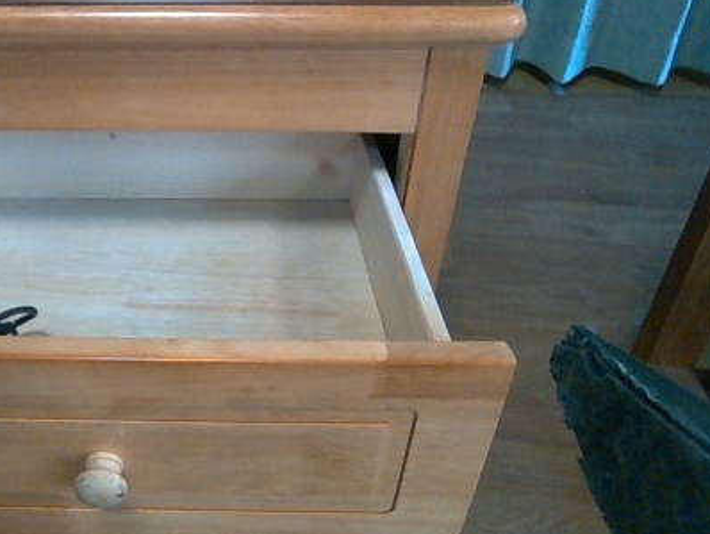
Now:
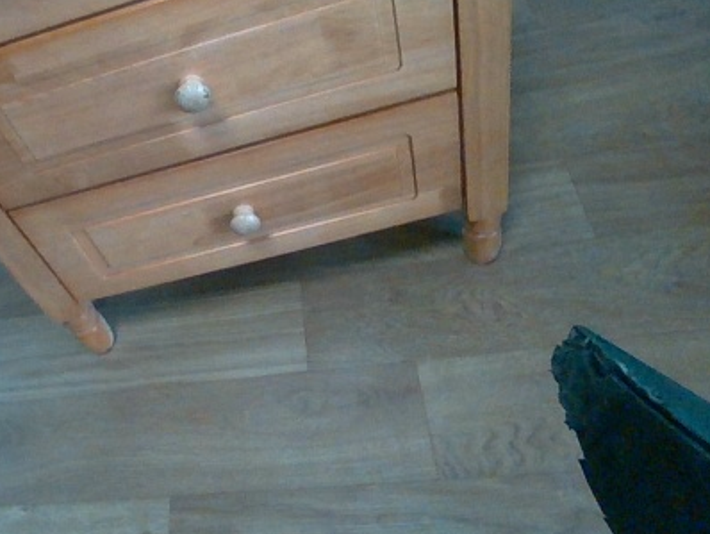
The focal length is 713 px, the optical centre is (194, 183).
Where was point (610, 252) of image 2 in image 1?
[488, 507]
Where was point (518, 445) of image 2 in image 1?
out of view
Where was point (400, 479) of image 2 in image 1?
out of view
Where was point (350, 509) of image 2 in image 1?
out of view
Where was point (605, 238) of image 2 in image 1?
[485, 492]
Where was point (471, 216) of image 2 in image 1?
hidden
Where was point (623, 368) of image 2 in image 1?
on the gripper
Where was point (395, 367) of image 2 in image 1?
out of view
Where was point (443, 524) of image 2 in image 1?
out of view
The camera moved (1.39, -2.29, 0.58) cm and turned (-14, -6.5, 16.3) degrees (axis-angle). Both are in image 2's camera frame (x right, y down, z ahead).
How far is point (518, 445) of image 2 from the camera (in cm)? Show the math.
In image 1: out of view, so can't triangulate
Estimated depth ≈ 58.9 cm
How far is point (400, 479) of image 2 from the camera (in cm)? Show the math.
In image 1: out of view, so can't triangulate
Estimated depth ≈ 60.2 cm
